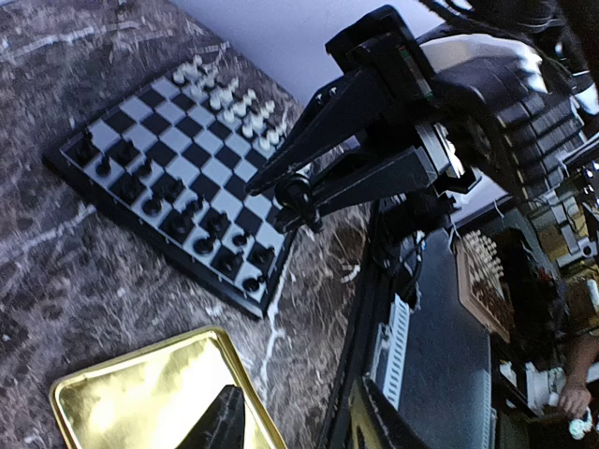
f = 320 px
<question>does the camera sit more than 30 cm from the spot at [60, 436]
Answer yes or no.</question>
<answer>no</answer>
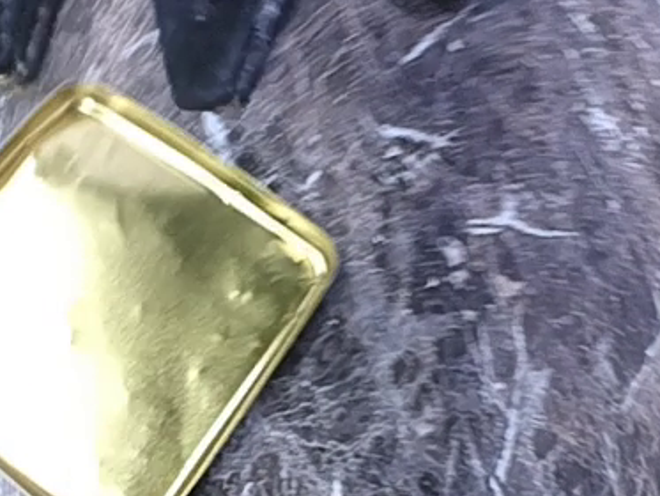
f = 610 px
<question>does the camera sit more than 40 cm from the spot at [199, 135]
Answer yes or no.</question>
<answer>no</answer>
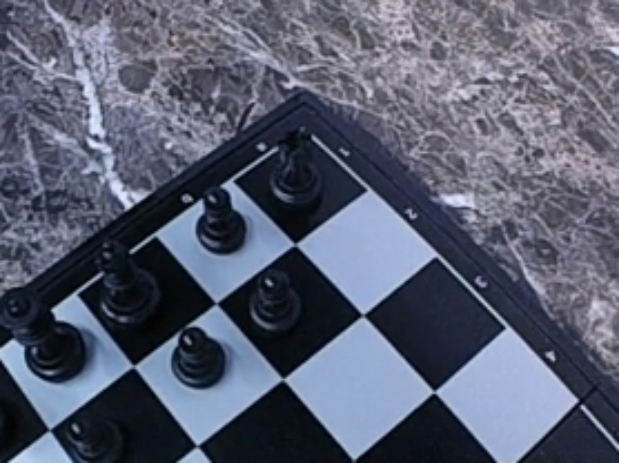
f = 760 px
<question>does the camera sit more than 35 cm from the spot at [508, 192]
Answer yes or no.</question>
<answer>no</answer>
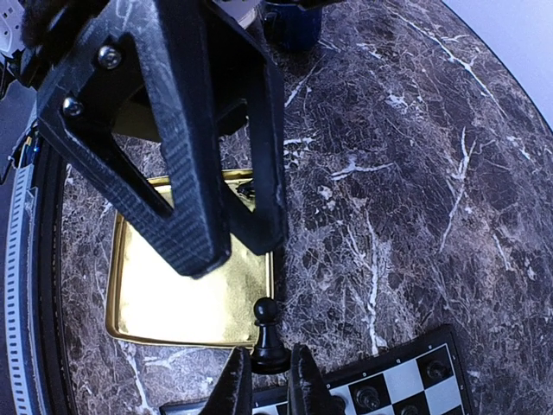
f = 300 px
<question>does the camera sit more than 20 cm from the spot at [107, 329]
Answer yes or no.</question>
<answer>yes</answer>
